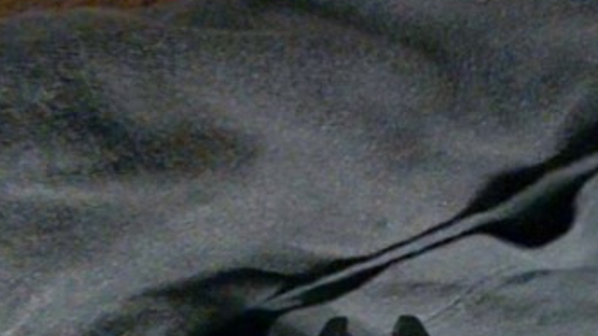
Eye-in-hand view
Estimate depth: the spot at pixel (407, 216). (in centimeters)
12.9
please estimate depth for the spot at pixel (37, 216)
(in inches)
4.3
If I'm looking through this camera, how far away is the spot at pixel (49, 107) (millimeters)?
98
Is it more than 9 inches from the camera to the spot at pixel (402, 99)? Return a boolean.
false
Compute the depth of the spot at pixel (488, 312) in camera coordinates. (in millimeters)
149
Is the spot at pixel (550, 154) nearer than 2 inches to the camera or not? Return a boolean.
false
